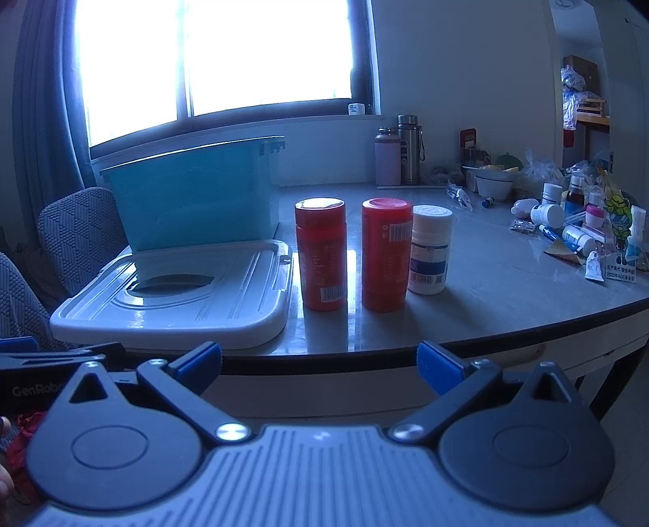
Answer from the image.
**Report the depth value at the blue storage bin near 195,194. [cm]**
41.7 centimetres.

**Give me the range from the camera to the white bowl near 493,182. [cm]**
70.8 centimetres.

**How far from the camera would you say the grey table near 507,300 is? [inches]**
11.9 inches.

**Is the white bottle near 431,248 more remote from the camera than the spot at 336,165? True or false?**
False.

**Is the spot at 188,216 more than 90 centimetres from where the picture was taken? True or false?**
False.

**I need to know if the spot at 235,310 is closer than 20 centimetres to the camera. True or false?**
False.

